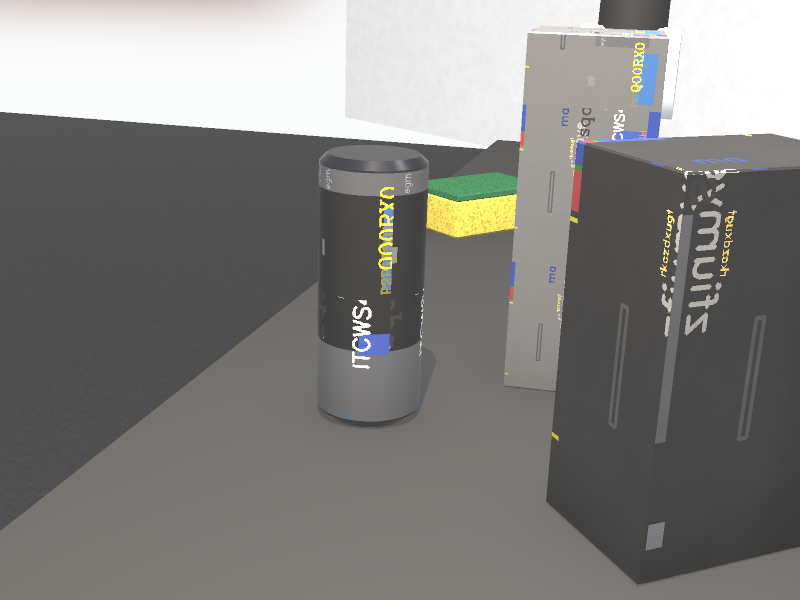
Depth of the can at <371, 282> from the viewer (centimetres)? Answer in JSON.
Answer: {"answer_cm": 47.8}
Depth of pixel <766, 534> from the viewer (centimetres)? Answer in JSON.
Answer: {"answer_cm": 40.0}
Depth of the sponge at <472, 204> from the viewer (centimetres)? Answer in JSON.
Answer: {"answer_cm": 87.0}
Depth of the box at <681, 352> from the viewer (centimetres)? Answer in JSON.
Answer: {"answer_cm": 35.4}
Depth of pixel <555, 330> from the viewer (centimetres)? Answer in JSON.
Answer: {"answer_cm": 54.5}
